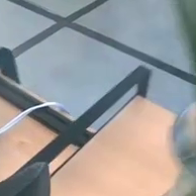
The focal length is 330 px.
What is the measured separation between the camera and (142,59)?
6.317ft

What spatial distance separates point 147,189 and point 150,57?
175.4 centimetres

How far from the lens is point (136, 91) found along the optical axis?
298 mm

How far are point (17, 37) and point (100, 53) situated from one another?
501 millimetres

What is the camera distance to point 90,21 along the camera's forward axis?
7.246 ft

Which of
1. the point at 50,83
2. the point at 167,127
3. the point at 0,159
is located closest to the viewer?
the point at 167,127

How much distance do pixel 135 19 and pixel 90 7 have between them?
0.34 metres

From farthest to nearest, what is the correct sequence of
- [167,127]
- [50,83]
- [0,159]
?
1. [50,83]
2. [0,159]
3. [167,127]

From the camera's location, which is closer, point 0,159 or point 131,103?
point 131,103

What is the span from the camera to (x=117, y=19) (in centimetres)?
224.2

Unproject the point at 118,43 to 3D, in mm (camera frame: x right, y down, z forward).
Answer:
(132, -337, 2040)

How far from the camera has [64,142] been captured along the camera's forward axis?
0.27 metres

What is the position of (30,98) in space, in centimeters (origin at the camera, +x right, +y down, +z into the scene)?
(-9.9, 0.2, 49.3)

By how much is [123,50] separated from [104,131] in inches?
68.83

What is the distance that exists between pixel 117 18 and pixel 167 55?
19.83 inches

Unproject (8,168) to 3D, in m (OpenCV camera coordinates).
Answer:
(-0.114, 0.090, 0.416)

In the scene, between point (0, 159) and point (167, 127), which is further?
point (0, 159)

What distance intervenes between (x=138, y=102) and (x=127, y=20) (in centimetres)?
201.7

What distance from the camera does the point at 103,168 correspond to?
0.24 metres

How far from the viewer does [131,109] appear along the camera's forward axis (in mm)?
289

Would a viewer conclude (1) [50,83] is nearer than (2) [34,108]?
No

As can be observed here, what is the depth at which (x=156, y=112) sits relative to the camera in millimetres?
285

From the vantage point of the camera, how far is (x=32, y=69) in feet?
5.97
